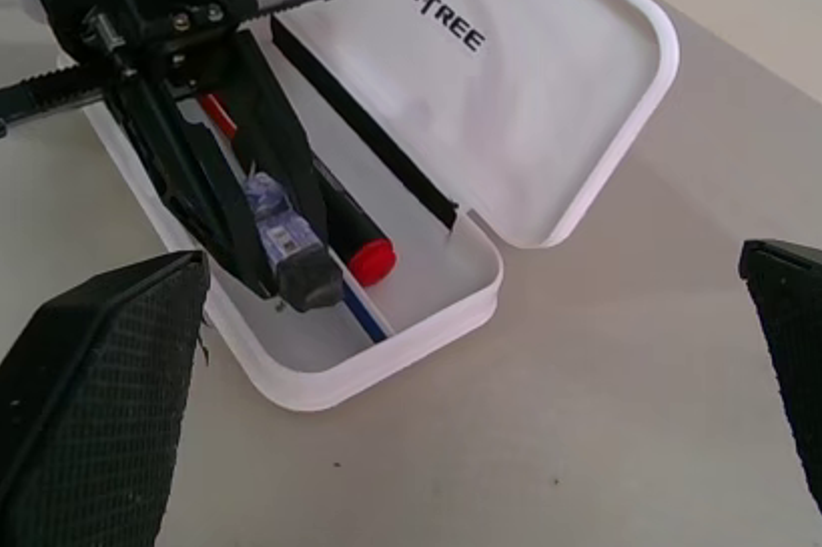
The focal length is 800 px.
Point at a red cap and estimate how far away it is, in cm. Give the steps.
Position in the image: (371, 265)
Opposite edges: (355, 279), (392, 242)
Size in pixels = sqrt((392 - 355)^2 + (279 - 242)^2) = 52 px
Real size ≈ 1.7 cm
Depth = focal length * real size / size in pixels = 800 * 1.7 / 52 = 26.2 cm
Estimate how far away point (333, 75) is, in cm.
31.2
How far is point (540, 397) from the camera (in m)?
0.239
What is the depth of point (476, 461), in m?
0.223
